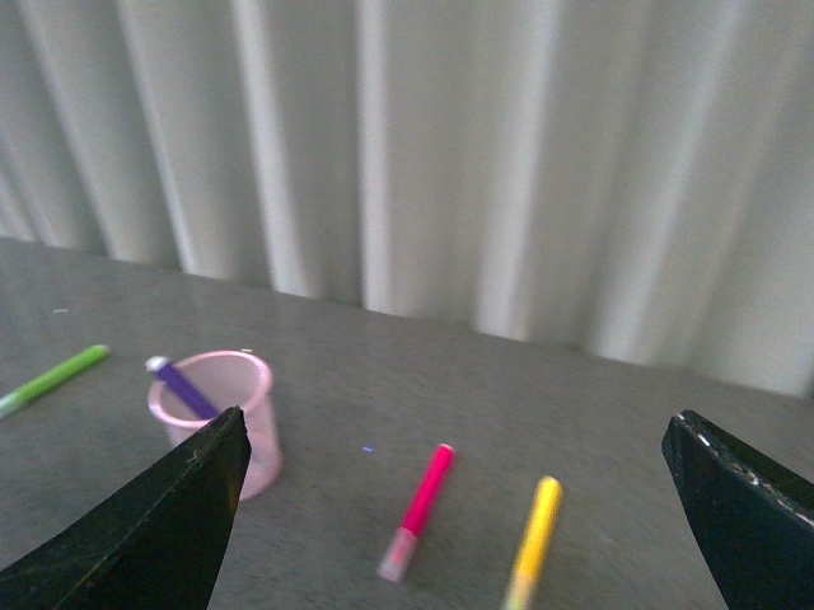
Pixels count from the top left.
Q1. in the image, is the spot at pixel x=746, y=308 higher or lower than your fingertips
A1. The spot at pixel x=746, y=308 is higher in the image.

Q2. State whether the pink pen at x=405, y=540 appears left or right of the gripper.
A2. Hmm, left.

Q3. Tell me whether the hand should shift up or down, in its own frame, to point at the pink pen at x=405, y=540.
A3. It's down.

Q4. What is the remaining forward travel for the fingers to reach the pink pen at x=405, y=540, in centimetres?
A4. Looks like 16.6 centimetres.

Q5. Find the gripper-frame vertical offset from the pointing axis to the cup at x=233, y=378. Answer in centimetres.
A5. It's 19.2 centimetres down.

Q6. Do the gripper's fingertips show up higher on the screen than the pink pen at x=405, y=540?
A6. Yes.

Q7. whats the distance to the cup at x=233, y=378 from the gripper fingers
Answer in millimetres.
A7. Looks like 362 millimetres.

